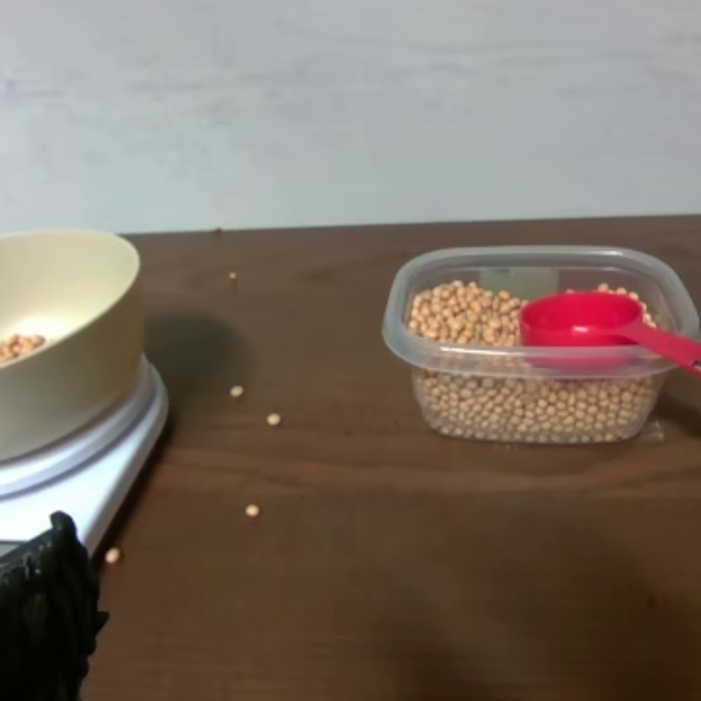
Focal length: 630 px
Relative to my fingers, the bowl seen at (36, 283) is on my left.
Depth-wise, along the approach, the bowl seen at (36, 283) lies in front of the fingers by 30.5 centimetres.
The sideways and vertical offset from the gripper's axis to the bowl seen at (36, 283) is 22.4 centimetres left and 5.7 centimetres down.
